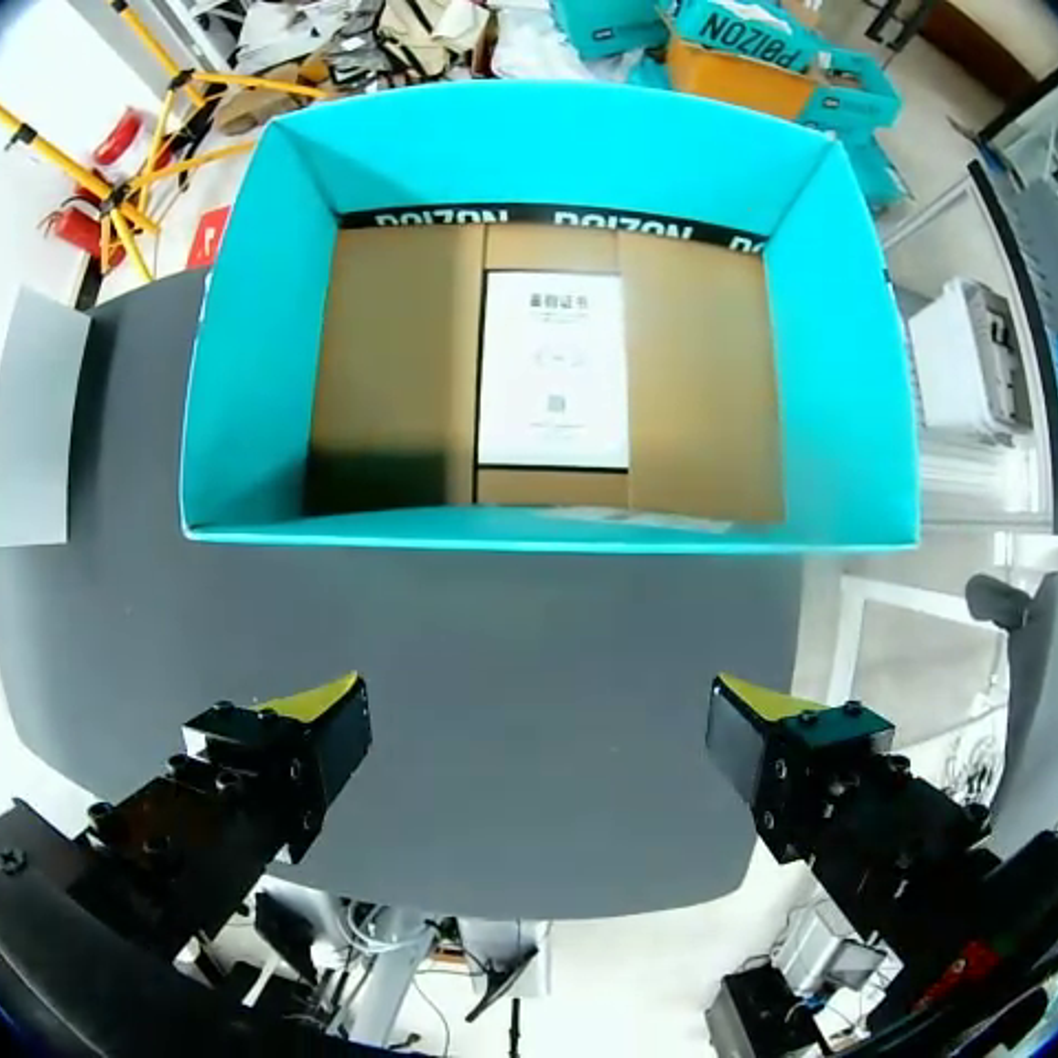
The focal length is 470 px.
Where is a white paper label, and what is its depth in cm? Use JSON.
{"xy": [552, 329], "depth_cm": 34.8}
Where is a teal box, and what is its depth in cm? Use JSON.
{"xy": [400, 155], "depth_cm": 25.3}
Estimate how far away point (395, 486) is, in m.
0.345
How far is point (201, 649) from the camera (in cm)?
34.6
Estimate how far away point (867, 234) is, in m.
0.205
